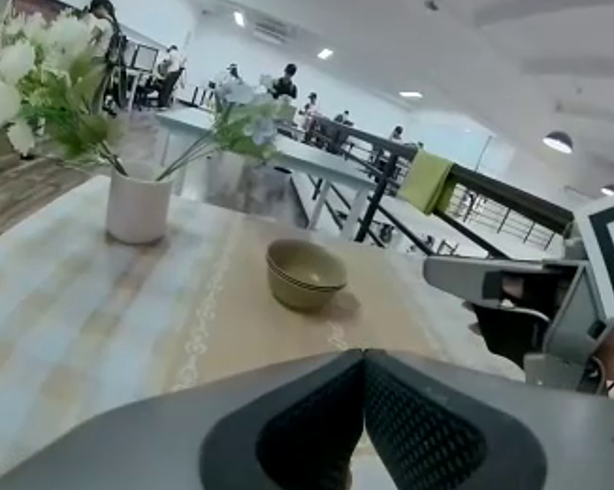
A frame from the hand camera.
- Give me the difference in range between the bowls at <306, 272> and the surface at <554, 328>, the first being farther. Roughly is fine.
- 0.31 m.
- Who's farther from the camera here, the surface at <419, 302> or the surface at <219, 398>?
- The surface at <419, 302>.
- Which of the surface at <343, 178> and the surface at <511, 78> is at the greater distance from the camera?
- The surface at <511, 78>.
